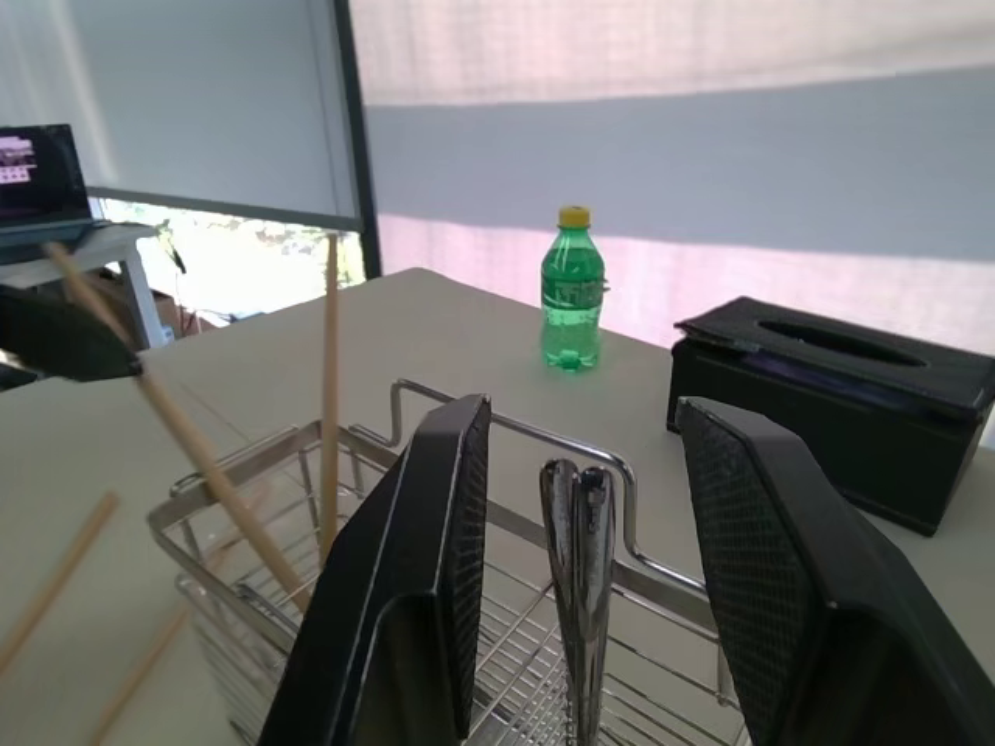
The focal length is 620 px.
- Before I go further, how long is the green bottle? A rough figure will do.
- About 16 cm
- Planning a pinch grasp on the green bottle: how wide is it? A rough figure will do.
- About 6 cm
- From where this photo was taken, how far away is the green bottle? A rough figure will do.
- About 63 cm
